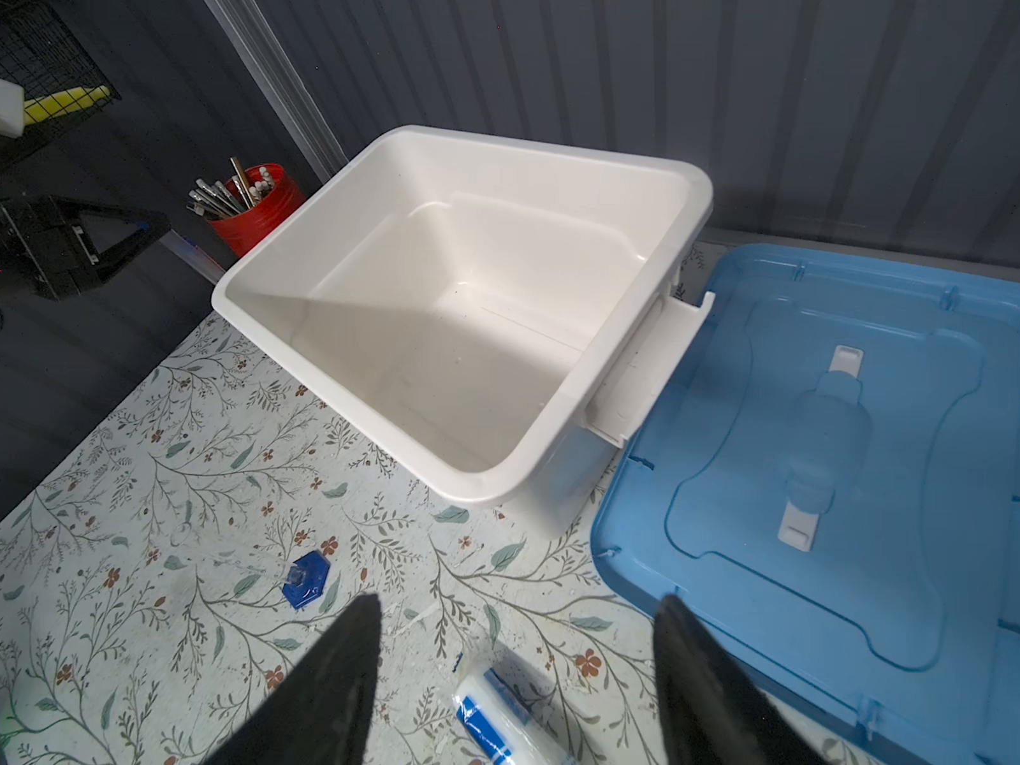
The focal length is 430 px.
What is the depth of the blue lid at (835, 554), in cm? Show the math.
Physical span ≈ 33.3 cm
Edges: (824, 723), (856, 257)
Span in the image = √((856 - 824)² + (723 - 257)²) = 467 px
Distance = focal length × physical span / span in the image = 430 × 33.3 / 467 = 30.7 cm
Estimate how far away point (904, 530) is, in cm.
27.3
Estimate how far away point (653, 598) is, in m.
0.295
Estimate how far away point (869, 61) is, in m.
0.321
